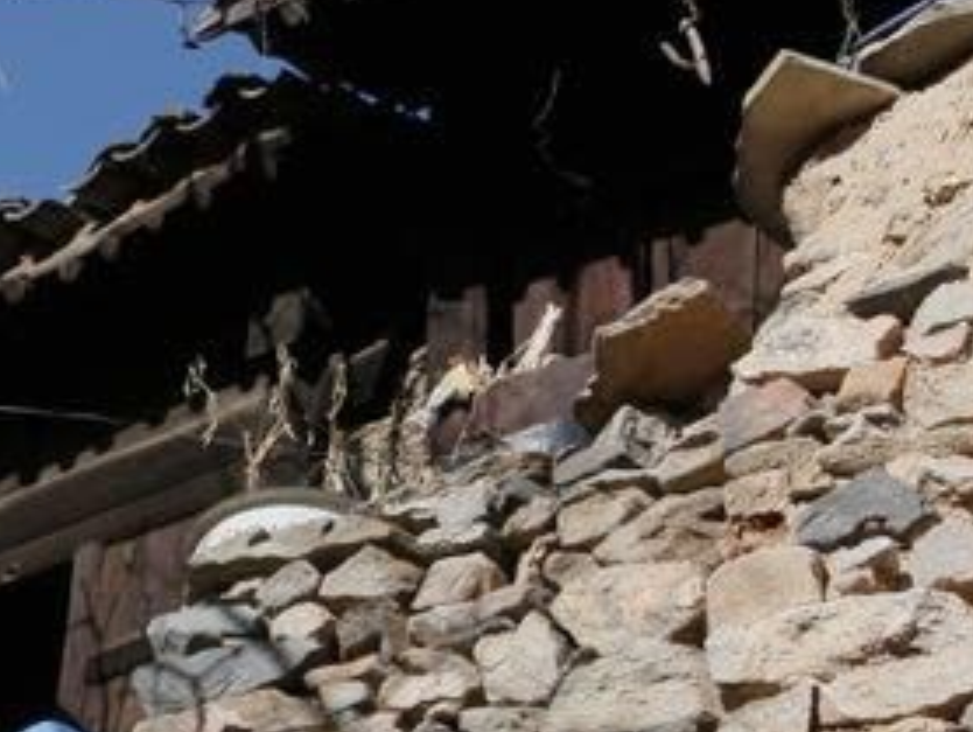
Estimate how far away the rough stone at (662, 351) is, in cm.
539.8
